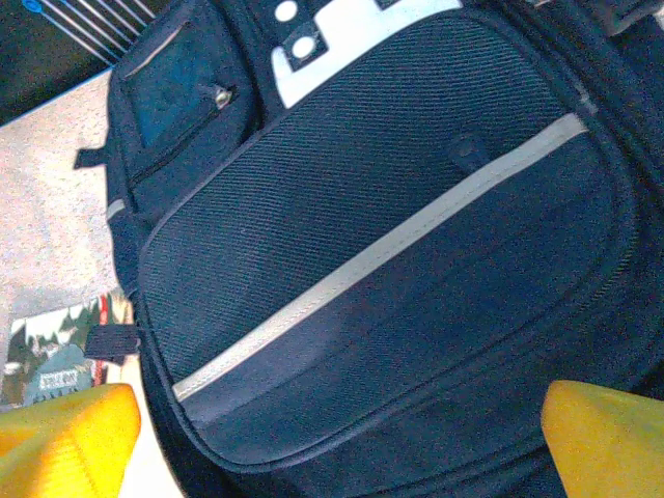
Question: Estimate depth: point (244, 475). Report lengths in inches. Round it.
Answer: 8in

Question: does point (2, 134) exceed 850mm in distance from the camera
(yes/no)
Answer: No

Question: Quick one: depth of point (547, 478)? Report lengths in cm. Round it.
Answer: 14cm

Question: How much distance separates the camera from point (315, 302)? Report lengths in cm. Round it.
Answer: 18cm

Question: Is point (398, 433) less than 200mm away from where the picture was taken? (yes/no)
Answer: Yes

